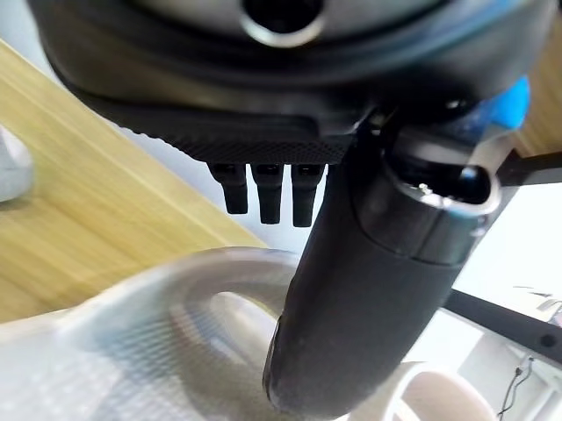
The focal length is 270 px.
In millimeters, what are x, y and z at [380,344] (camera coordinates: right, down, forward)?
(24, 35, 75)

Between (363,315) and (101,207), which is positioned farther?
(101,207)

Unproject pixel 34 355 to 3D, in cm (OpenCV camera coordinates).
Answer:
(-10.7, 5.6, 10.8)

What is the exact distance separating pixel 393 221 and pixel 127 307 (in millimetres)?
116

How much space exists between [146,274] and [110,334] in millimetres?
31

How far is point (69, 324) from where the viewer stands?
110 millimetres

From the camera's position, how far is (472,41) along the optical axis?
44mm

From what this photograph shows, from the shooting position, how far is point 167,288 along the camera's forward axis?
0.14 metres

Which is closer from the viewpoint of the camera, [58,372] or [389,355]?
[389,355]

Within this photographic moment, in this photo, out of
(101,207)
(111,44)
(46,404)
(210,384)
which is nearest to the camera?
(111,44)

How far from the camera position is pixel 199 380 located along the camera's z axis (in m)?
0.16

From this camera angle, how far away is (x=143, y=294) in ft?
0.42

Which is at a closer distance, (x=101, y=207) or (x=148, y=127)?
(x=148, y=127)

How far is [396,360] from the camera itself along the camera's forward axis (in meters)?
0.08

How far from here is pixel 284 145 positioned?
0.222 feet

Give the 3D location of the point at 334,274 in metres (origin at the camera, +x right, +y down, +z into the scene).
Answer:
(0.010, 0.014, 0.067)

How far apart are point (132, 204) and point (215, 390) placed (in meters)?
0.17

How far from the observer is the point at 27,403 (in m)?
0.11

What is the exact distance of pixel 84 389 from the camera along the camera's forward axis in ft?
0.39

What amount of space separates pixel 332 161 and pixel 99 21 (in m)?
0.06

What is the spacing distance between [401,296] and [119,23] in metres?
0.08

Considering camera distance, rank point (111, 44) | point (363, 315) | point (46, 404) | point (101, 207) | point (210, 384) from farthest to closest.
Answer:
point (101, 207) > point (210, 384) > point (46, 404) > point (363, 315) > point (111, 44)
